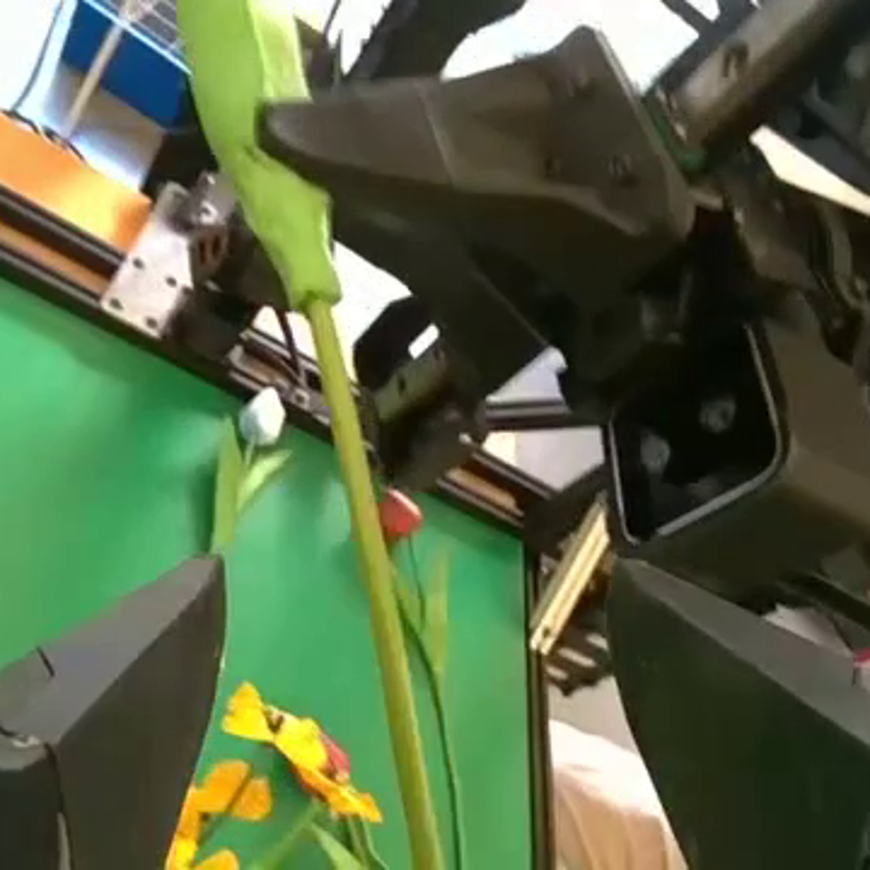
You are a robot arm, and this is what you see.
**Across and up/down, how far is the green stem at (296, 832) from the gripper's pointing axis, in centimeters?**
left: 3.7 and down: 33.2

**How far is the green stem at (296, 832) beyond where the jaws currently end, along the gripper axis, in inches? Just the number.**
10.6

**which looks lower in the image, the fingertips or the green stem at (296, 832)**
the green stem at (296, 832)

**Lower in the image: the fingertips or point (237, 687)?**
point (237, 687)

